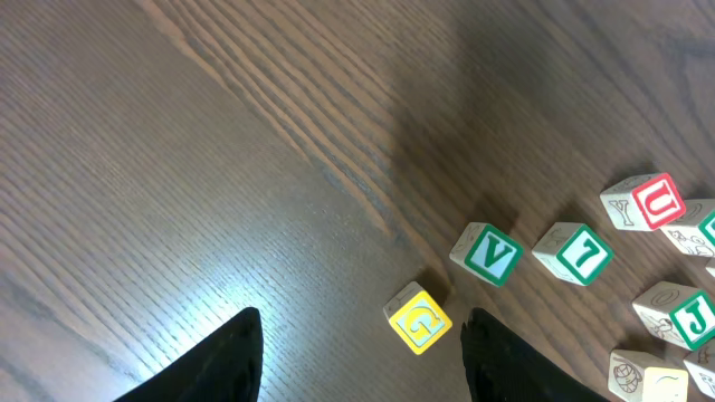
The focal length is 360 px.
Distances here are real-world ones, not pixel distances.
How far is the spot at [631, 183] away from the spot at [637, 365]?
12.2 cm

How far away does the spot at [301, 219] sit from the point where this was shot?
25.2 cm

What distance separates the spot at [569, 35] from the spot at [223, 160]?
26.8 cm

